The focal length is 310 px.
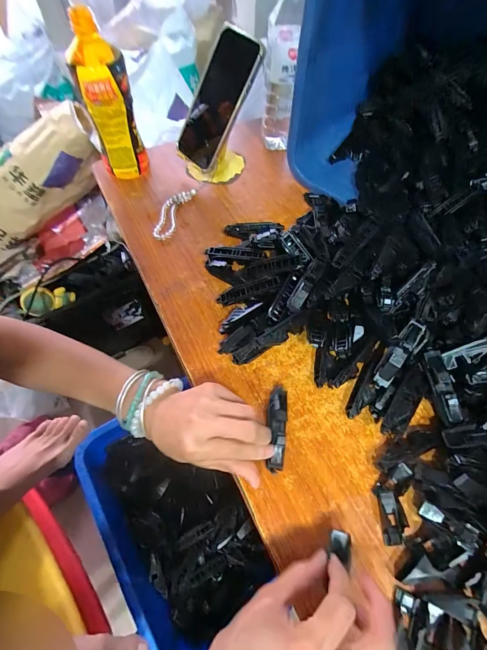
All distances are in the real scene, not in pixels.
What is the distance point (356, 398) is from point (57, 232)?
0.899m

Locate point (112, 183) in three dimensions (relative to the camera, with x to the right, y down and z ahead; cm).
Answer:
(-20.9, -22.6, 50.2)

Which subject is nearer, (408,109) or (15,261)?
(408,109)

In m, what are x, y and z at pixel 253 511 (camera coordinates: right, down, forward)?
(0.009, 0.166, 0.279)

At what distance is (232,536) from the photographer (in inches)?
22.75

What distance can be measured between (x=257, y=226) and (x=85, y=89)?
0.907ft

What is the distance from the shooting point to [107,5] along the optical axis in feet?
5.409

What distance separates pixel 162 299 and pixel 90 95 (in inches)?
11.04

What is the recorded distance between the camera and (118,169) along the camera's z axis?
487 millimetres

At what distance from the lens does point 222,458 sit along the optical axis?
26.2 cm

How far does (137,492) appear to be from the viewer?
0.588 meters

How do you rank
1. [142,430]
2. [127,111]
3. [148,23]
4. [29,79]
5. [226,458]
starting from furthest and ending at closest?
[148,23]
[29,79]
[127,111]
[142,430]
[226,458]

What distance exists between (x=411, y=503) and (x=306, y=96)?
20.87 inches

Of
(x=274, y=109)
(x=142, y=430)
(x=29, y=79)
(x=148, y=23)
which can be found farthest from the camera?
(x=148, y=23)

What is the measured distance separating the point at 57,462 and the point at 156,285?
323mm

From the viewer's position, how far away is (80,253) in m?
0.727

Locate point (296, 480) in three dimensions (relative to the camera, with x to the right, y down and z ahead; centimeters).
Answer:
(4.9, 14.4, 29.2)

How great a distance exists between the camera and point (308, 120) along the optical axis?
0.489 m

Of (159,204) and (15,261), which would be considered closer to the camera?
(159,204)

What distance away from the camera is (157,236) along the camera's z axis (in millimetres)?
443

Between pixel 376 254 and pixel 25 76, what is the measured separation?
119.2 cm

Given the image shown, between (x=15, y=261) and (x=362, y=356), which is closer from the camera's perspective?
(x=362, y=356)

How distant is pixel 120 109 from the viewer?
426 millimetres
